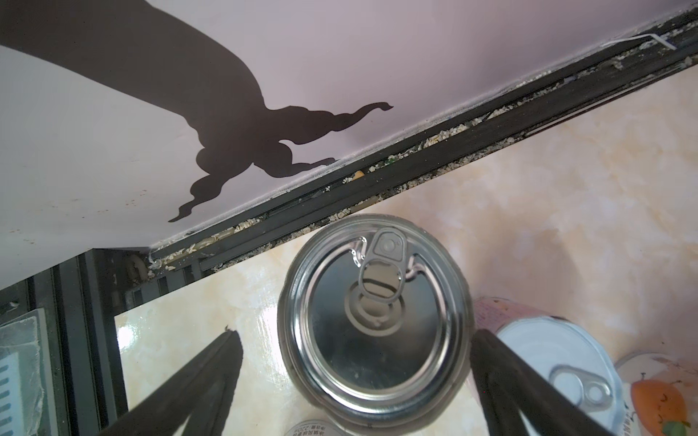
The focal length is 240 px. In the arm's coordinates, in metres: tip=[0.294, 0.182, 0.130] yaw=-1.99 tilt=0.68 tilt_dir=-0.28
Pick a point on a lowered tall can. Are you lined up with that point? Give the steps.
Lowered tall can: pixel (376, 323)
Where the gripper would land if lowered straight down: (354, 335)
Error right in the picture ≈ 0.010 m
Error up in the picture ≈ 0.005 m
Picture right, in the arm's axes = (cos(yaw), sin(yaw)) = (cos(-1.99), sin(-1.99)) = (-0.407, -0.913)
Picture up, in the arm's axes = (-sin(yaw), cos(yaw)) = (0.913, -0.407)
Move = error right × picture right + error up × picture up = 0.010 × (-0.407, -0.913) + 0.005 × (0.913, -0.407) = (0.000, -0.011) m
Target = tip + move = (0.294, 0.182) + (0.000, -0.011) = (0.294, 0.171) m
Distance to move = √(0.000² + (-0.011)²) = 0.011 m
Lined up (within 0.02 m)? 0.011 < 0.02, so yes
